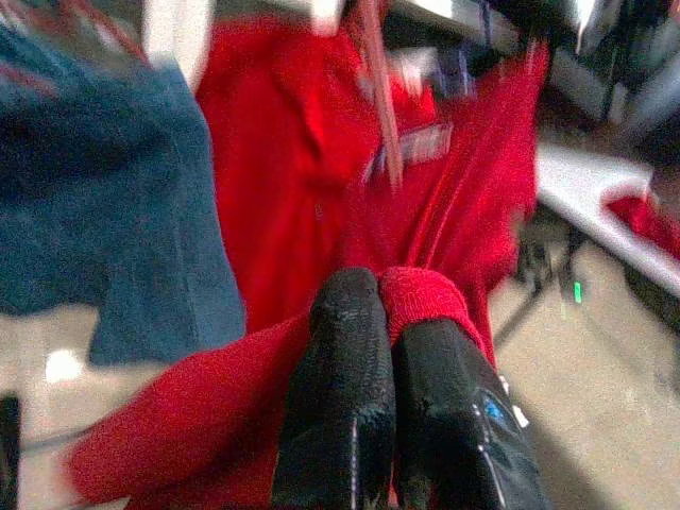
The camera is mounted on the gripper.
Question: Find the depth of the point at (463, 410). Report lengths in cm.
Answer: 5.7 cm

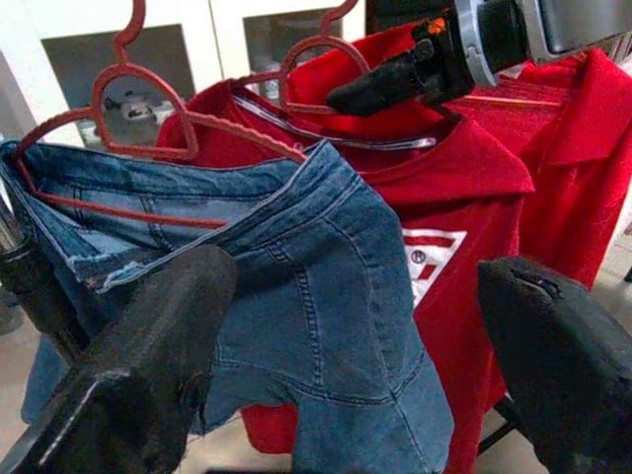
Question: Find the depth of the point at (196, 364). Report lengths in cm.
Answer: 7.6 cm

